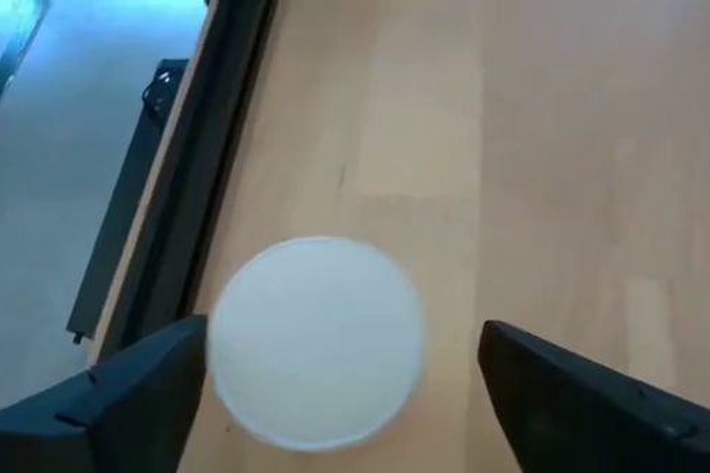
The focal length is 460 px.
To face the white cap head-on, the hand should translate one centimetre left and one centimetre up.
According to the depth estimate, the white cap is nine centimetres from the camera.
